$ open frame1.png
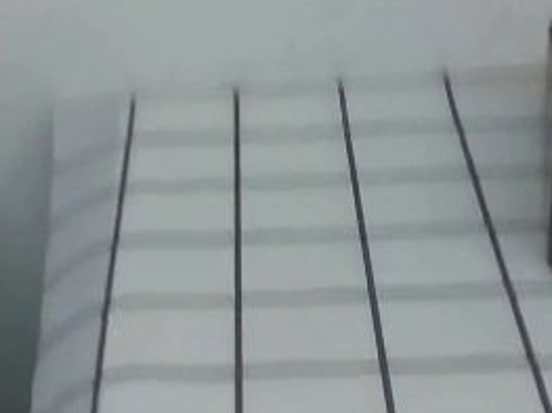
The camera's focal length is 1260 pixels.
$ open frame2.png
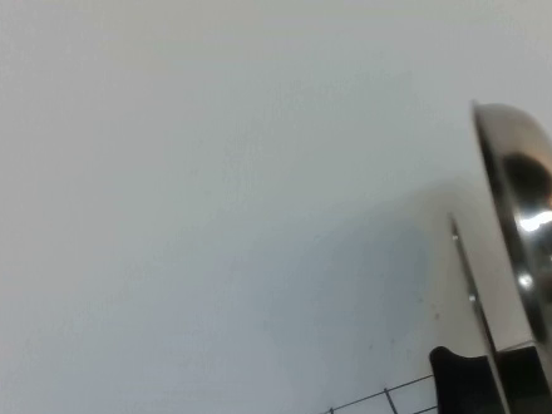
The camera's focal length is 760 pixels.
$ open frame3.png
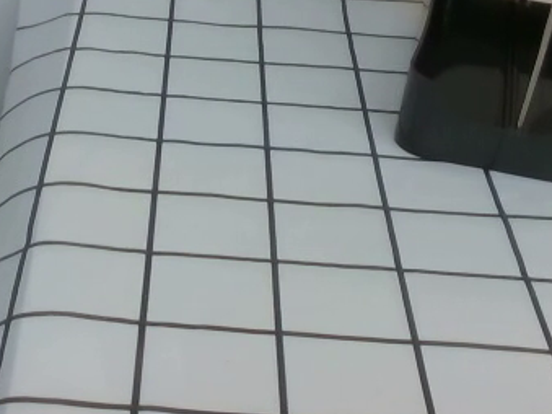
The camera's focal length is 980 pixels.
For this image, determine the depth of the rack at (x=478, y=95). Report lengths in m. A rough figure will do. Approx. 0.54 m
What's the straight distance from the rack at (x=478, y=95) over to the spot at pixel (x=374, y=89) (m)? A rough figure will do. Approx. 0.06 m
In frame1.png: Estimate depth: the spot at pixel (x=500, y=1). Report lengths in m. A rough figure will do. Approx. 0.61 m
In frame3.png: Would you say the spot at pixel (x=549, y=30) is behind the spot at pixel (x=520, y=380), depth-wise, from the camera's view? Yep
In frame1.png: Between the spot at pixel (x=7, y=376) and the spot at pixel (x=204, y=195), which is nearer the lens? The spot at pixel (x=204, y=195)
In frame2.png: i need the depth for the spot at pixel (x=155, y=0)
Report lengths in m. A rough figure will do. Approx. 0.53 m
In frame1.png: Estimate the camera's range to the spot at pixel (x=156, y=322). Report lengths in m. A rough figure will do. Approx. 0.47 m
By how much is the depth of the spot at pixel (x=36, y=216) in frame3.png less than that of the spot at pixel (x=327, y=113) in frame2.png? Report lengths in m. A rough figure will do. 0.17 m
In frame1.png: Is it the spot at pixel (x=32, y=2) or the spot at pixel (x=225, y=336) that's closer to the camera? The spot at pixel (x=225, y=336)
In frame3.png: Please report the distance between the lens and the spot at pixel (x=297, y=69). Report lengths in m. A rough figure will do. Approx. 0.53 m
